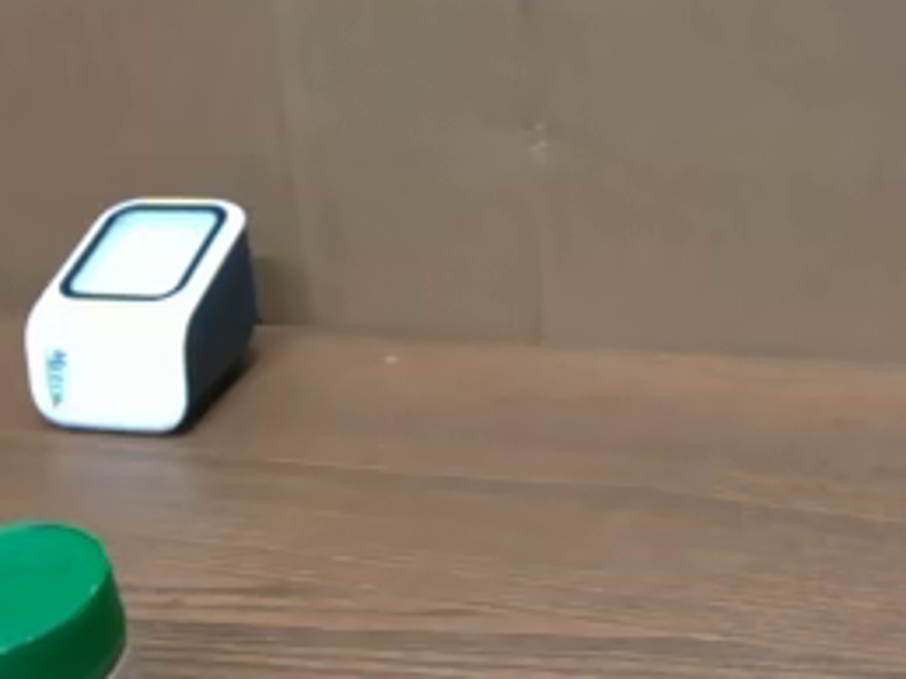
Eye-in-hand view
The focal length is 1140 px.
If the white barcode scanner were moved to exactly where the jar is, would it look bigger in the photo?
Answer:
yes
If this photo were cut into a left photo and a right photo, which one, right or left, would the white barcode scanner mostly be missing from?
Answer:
right
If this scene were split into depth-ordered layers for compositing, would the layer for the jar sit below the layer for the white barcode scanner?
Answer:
no
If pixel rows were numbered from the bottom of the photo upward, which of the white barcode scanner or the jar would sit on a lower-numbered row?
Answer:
the jar
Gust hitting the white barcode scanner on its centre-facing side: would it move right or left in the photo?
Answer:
left
